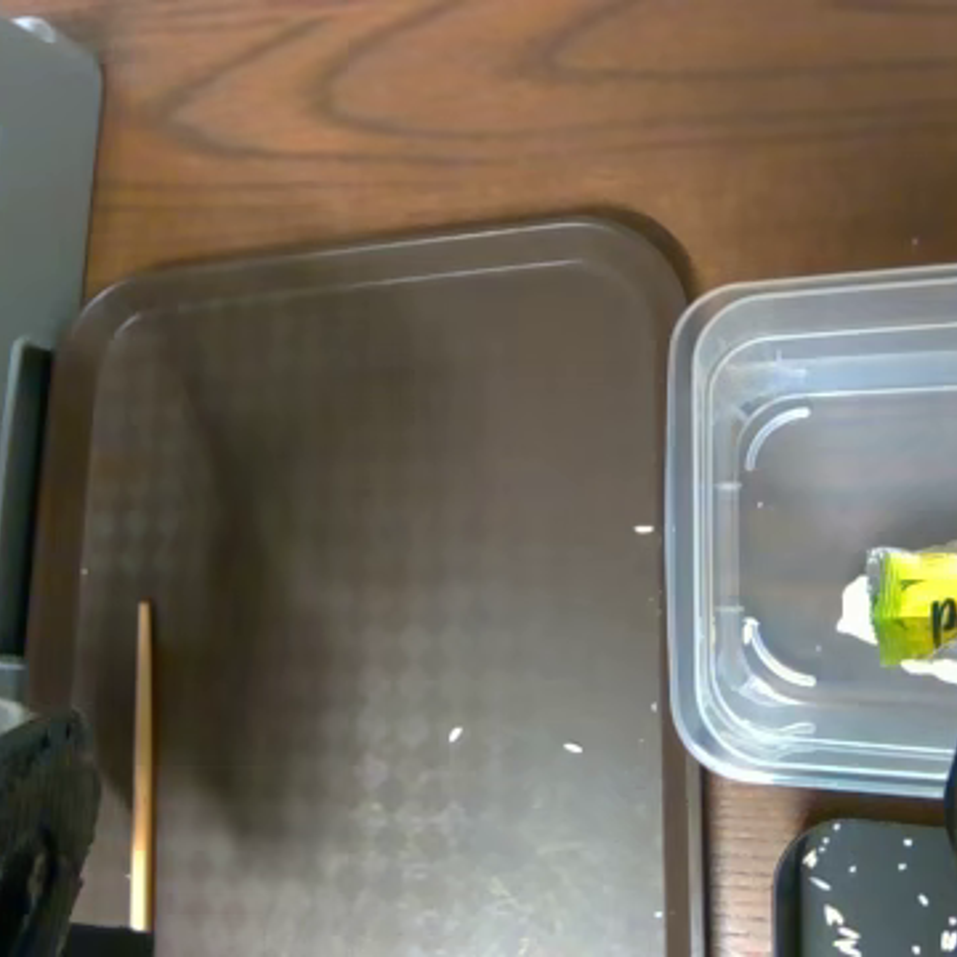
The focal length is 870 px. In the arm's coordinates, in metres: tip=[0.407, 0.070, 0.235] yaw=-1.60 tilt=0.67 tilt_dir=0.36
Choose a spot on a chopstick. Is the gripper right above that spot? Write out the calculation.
Chopstick: at (142, 623)
Spot straight below the gripper: (695, 684)
Gap right in the image ≈ -0.248 m
Gap up in the image ≈ 0.021 m
Image right, in the arm's axes = (cos(yaw), sin(yaw)) = (cos(-1.60), sin(-1.60)) = (-0.029, -1.000)
Image up, in the arm's axes = (-sin(yaw), cos(yaw)) = (1.000, -0.029)
Move = gap right · image right + gap up · image up = -0.248 · (-0.029, -1.000) + 0.021 · (1.000, -0.029) = (0.028, 0.247) m
Goal = tip + move = (0.407, 0.070) + (0.028, 0.247) = (0.435, 0.317) m
Distance to move = √(0.028² + 0.247²) = 0.249 m
Lined up (within 0.02 m)? 0.249 ≥ 0.02, so no
